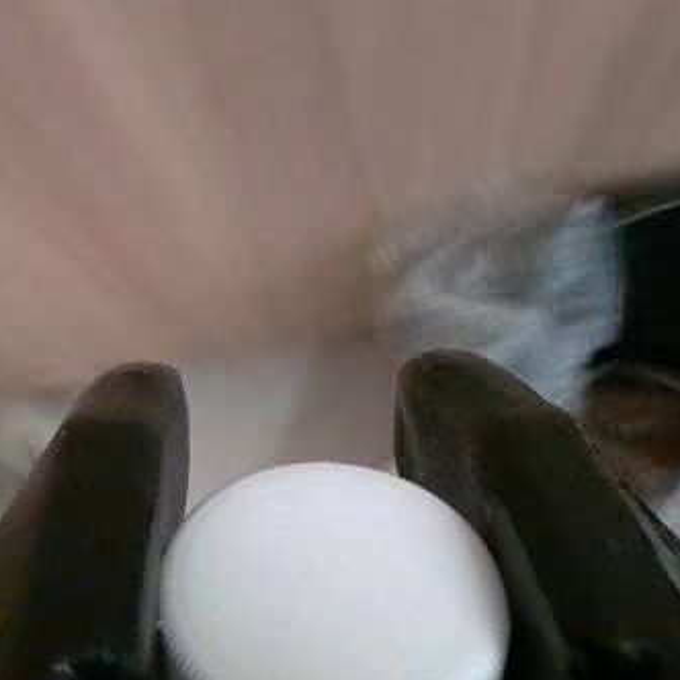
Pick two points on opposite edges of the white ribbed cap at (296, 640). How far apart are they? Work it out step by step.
Real span ≈ 2.6 cm
Endpoints: (164, 640), (508, 640)
Span in the image = 508 - 164 = 344 px
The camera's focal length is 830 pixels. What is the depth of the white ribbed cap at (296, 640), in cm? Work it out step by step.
Distance from the camera = focal length × real span / span in the image = 830 × 2.6 / 344 = 6.3 cm
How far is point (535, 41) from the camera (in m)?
0.308
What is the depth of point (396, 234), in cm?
44.8
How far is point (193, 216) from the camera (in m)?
0.392
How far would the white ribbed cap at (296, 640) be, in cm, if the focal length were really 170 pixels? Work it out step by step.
Distance from the camera = focal length × real span / span in the image = 170 × 2.6 / 344 = 1.3 cm
